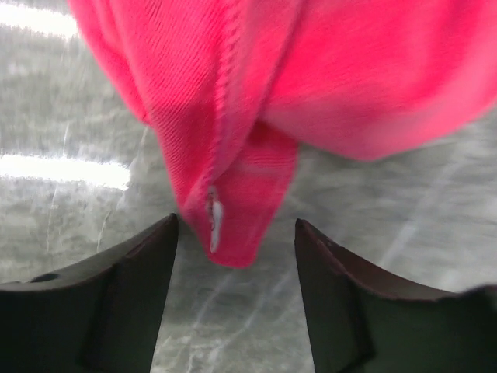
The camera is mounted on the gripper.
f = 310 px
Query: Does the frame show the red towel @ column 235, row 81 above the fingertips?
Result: yes
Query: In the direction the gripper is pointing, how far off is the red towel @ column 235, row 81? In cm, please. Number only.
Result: 1.1
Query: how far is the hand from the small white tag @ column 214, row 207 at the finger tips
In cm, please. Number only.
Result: 1.8
